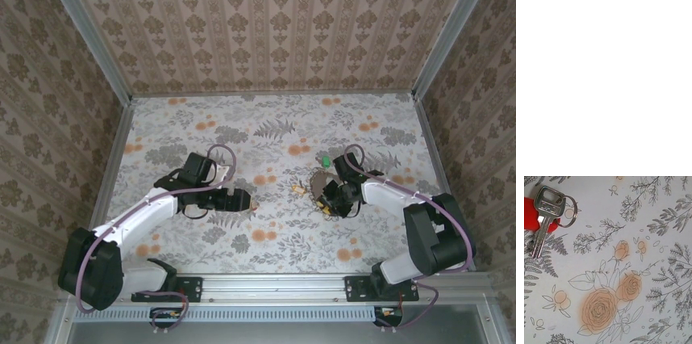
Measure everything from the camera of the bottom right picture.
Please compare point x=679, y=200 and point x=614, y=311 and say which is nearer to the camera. It looks like point x=614, y=311 is nearer.
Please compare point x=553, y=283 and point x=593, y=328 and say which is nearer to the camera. It looks like point x=553, y=283 is nearer.
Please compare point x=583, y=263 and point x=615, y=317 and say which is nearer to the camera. It looks like point x=583, y=263 is nearer.
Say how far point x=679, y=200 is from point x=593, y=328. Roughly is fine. Estimated: 7 in.
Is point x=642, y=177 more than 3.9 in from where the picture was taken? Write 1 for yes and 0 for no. 1
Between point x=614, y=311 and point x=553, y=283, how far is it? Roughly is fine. Just about 3 in.
